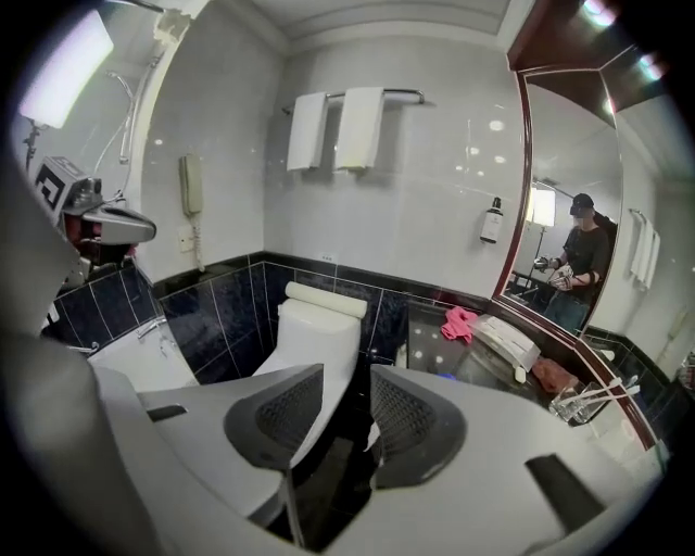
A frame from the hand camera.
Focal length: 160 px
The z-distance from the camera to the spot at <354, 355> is 75.9 cm.
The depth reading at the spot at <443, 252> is 58.3 cm.
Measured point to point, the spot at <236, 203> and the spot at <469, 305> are 112.7 cm apart.
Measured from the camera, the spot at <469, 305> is 60.5 cm away.
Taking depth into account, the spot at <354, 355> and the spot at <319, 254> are 51.6 cm apart.
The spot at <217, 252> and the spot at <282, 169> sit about 49.0 cm from each other.
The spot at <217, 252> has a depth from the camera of 59.6 cm.
